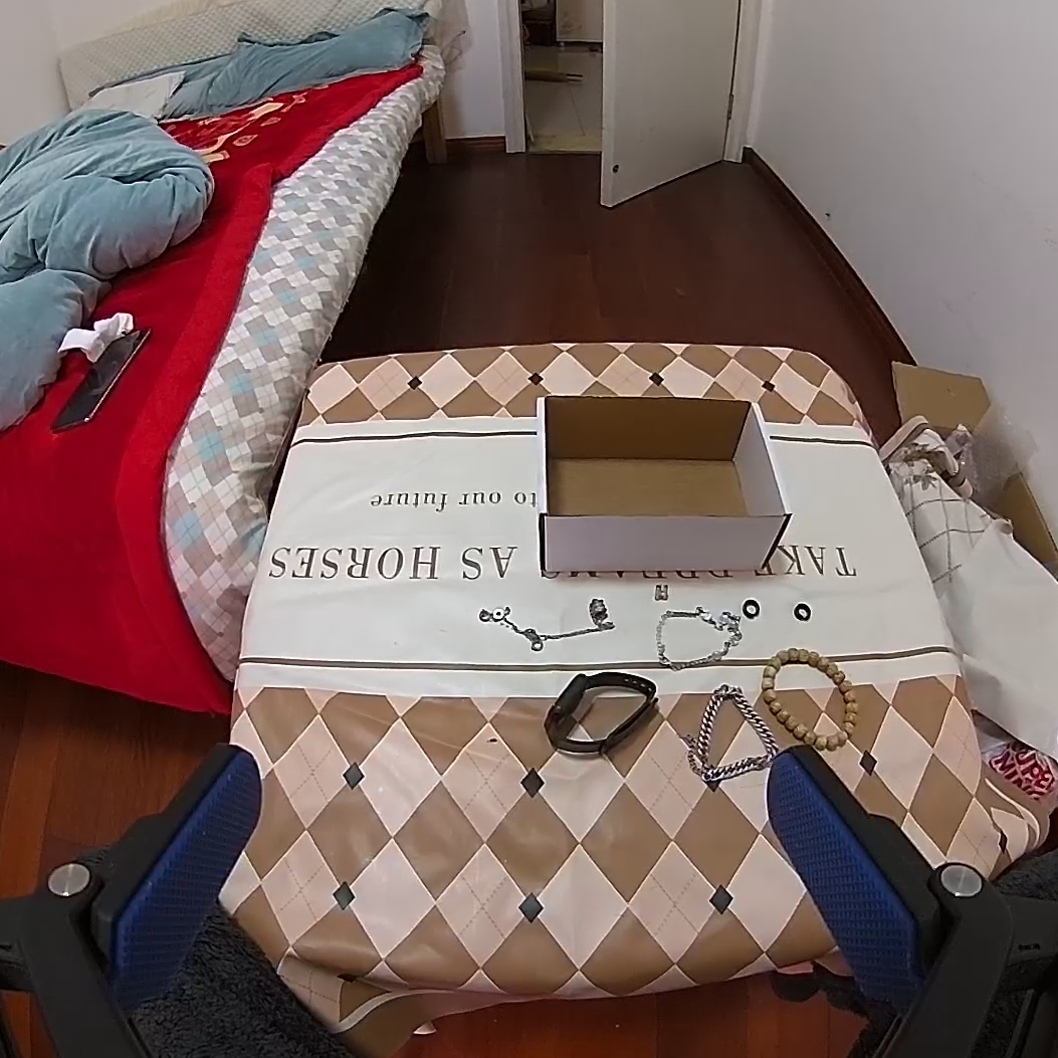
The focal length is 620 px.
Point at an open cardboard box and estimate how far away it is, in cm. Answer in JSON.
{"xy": [663, 546], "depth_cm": 44.3}
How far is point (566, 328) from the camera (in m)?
1.359
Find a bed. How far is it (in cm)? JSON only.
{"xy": [126, 297], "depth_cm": 68.5}
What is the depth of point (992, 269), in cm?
81.3
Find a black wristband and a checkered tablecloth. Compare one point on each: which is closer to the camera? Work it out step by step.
Black wristband: pixel (600, 708), depth: about 41.5 cm
Checkered tablecloth: pixel (487, 852), depth: about 36.6 cm
Comparison: 36.6 < 41.5
Closer: checkered tablecloth
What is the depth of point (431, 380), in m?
0.604
